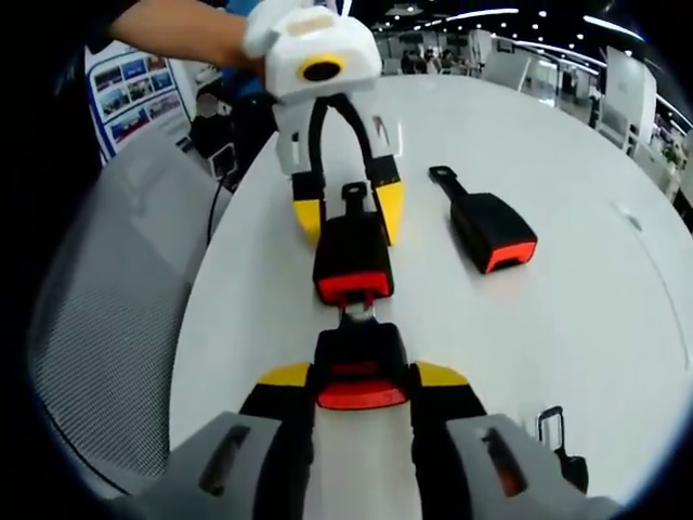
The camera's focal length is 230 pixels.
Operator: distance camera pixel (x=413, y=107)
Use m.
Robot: 0.465
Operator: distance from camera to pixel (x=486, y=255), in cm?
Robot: 13.8
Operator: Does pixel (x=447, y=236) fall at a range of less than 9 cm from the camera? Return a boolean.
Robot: False
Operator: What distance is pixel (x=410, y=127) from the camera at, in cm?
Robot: 36.3
